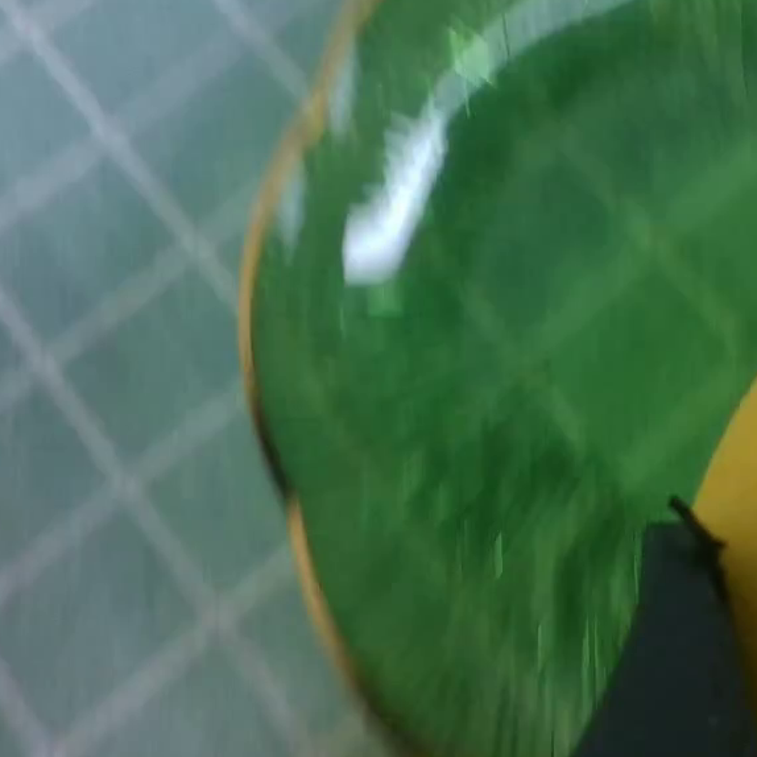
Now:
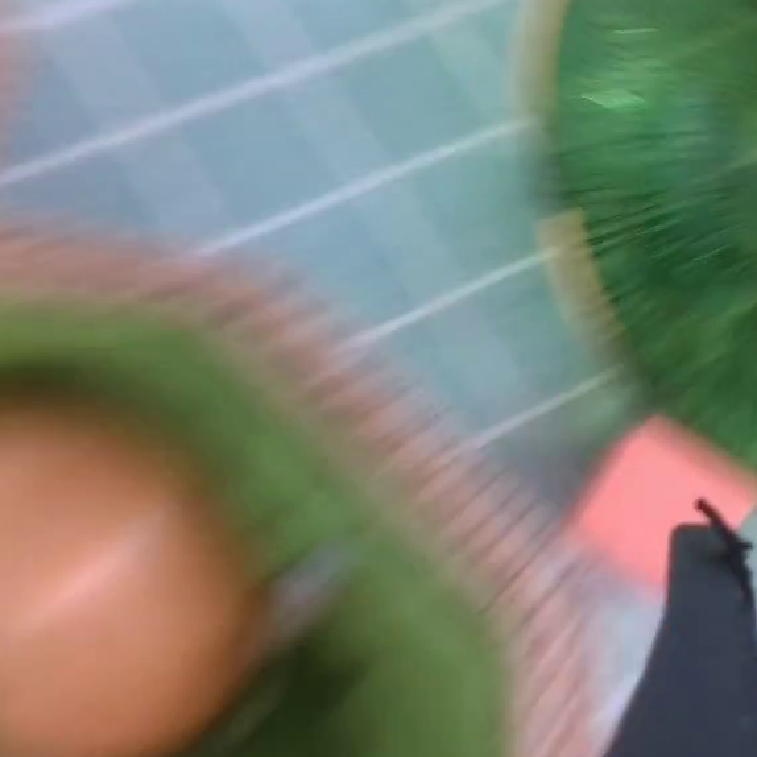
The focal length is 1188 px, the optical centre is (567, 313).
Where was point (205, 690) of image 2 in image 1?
out of view
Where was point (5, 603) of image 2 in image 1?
out of view
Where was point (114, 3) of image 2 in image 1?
out of view
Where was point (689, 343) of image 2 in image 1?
[514, 563]
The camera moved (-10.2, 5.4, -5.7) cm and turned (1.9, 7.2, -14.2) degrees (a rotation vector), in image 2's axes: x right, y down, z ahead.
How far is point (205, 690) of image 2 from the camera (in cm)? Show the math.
Match in image 1: out of view, so can't triangulate
Depth by eye ≈ 24.3 cm
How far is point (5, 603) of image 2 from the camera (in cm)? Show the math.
Match in image 1: out of view, so can't triangulate
Depth by eye ≈ 21.8 cm
